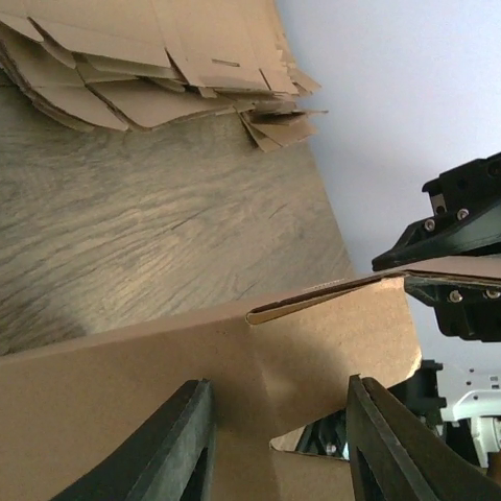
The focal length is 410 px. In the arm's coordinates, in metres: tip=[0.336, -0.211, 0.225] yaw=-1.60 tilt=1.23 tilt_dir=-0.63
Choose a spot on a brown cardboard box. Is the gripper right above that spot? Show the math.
Brown cardboard box: at (31, 418)
Where the gripper would land: (63, 419)
Gap right in the picture ~ -0.001 m
Gap up in the picture ~ 0.001 m
Picture right, in the arm's axes = (cos(yaw), sin(yaw)) = (cos(-1.60), sin(-1.60)) = (-0.029, -1.000)
Picture up, in the arm's axes = (-sin(yaw), cos(yaw)) = (1.000, -0.029)
Move = gap right * picture right + gap up * picture up = -0.001 * (-0.029, -1.000) + 0.001 * (1.000, -0.029) = (0.001, 0.001) m
Goal = tip + move = (0.336, -0.211) + (0.001, 0.001) = (0.337, -0.210) m
Length of the move = sqrt(0.001**2 + 0.001**2) = 0.001 m
Lined up (within 0.02 m)? 0.001 < 0.02, so yes
